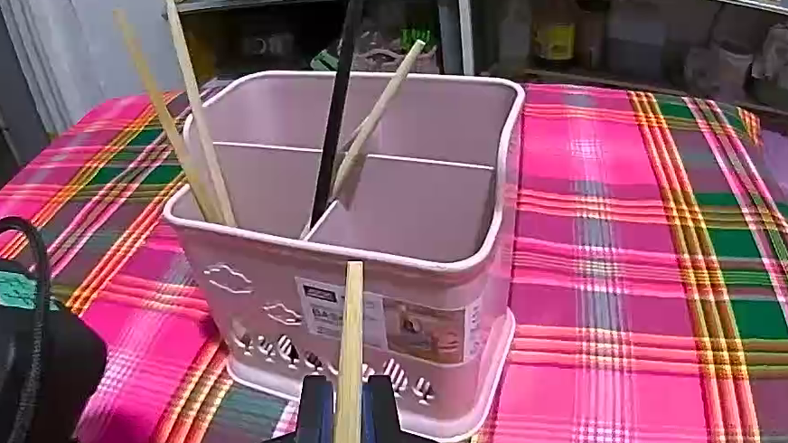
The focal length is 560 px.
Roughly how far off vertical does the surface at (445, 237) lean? 4 deg.
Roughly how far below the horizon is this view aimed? 36 deg.
